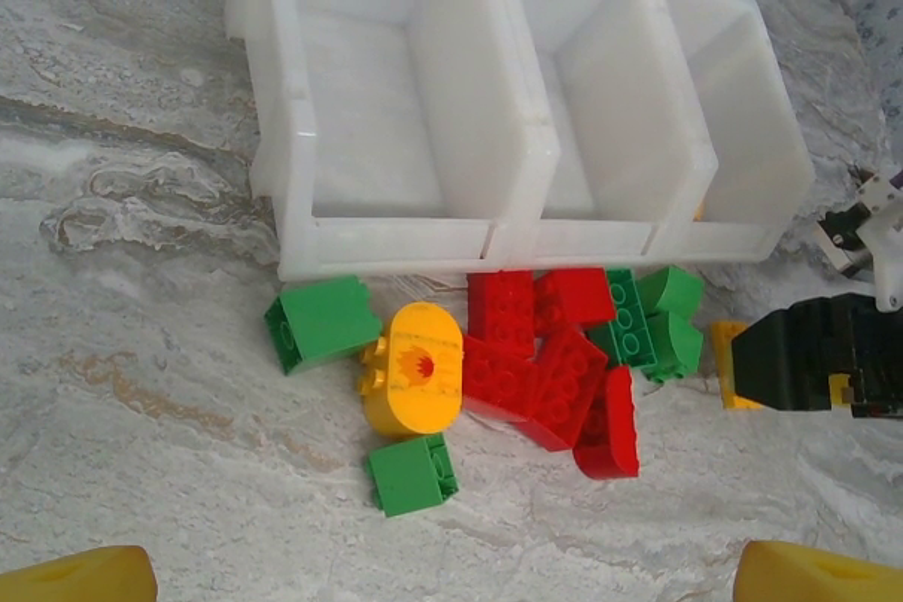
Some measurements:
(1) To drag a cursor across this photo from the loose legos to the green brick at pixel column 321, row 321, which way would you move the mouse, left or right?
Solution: left
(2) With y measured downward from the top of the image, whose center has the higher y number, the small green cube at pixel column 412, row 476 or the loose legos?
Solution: the small green cube
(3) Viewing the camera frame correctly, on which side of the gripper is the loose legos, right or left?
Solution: right
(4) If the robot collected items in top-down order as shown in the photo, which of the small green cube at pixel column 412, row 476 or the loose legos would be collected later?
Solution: the small green cube
